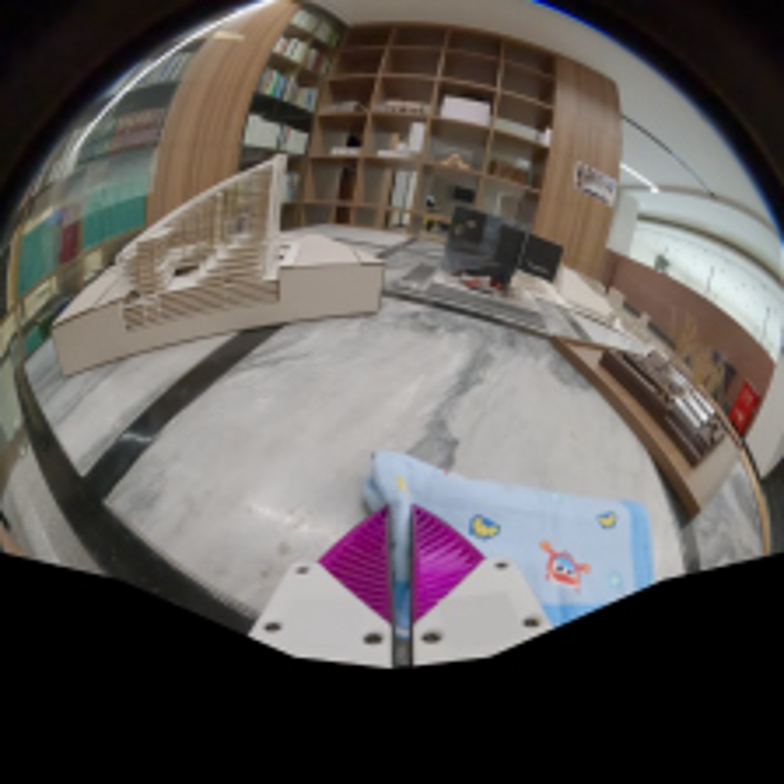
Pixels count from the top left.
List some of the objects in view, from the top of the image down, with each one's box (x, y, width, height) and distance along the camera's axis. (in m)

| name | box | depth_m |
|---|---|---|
| white architectural model | [52, 154, 333, 220] | 0.323 |
| black building model | [444, 206, 120, 81] | 0.750 |

